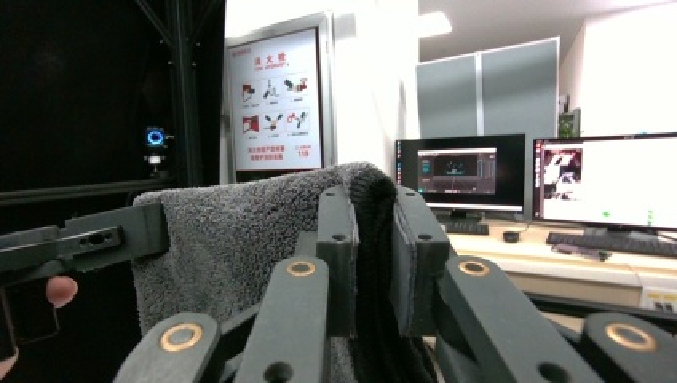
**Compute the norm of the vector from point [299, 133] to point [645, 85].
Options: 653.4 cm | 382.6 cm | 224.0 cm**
382.6 cm

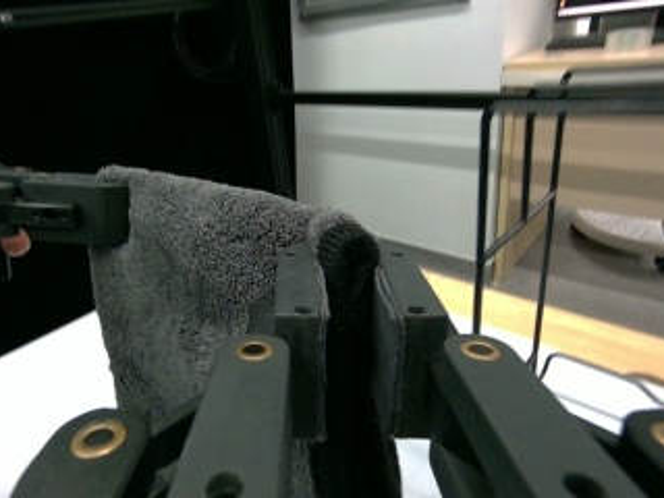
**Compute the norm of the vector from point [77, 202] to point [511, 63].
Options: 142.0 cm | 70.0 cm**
142.0 cm

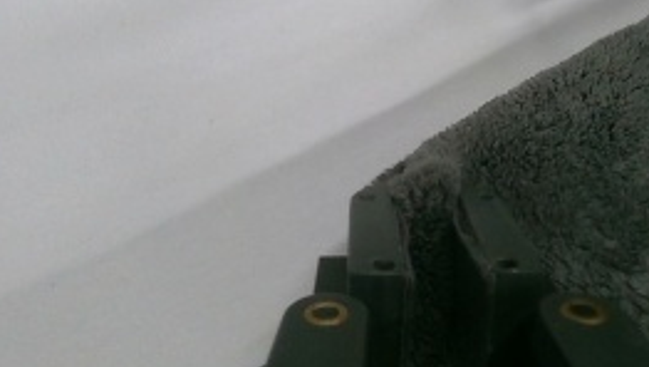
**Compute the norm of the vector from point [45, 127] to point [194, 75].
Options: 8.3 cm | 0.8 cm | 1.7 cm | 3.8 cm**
3.8 cm

